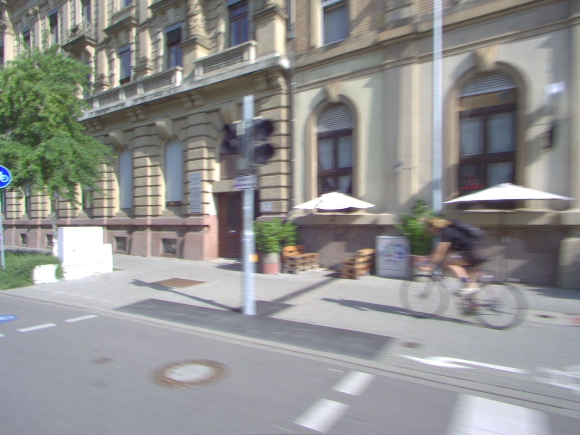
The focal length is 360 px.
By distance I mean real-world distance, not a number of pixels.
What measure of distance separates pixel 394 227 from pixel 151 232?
10417 millimetres

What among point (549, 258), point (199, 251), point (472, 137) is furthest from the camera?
point (199, 251)

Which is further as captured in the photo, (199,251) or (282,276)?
(199,251)

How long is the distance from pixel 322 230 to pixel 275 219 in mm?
1651

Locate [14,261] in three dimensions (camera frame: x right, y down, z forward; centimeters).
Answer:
(-808, 123, 1025)

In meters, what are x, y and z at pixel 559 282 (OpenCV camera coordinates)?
(5.99, 1.40, 8.01)

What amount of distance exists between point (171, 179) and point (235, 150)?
10045 millimetres

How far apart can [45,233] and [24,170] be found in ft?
41.1

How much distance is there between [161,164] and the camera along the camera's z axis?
15.2 m

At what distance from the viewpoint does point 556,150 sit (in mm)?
8078

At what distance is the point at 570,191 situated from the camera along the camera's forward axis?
26.1ft

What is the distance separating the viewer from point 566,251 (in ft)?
25.5

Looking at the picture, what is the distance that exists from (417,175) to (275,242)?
4201 mm

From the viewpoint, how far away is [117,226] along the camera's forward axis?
16845 mm

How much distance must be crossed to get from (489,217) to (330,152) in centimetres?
482

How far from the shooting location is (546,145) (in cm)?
816

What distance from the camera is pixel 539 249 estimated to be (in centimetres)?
822

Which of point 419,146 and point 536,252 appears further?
point 419,146

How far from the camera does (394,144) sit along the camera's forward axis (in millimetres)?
9841

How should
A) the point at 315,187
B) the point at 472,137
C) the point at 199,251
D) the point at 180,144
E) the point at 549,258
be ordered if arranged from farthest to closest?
the point at 180,144, the point at 199,251, the point at 315,187, the point at 472,137, the point at 549,258

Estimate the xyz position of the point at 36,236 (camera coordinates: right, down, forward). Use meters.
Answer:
(-14.87, 1.06, 20.54)

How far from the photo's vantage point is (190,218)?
1384cm

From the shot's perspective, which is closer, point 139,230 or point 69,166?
point 69,166
